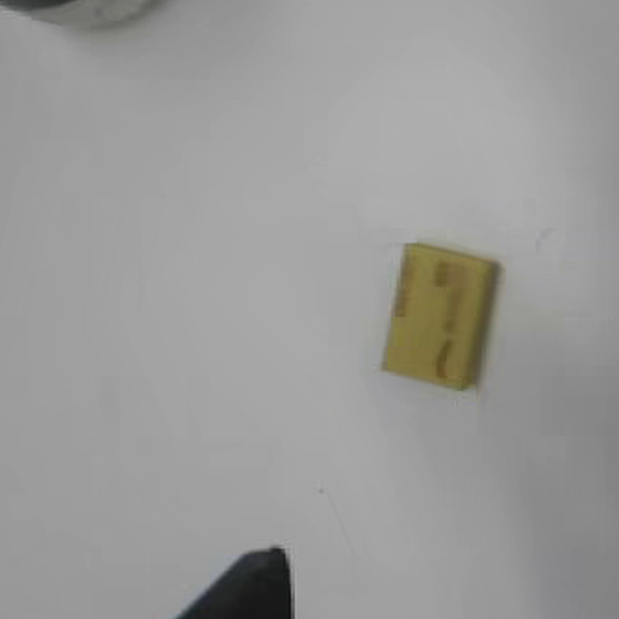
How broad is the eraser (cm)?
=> 2 cm
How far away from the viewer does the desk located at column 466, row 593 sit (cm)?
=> 23 cm
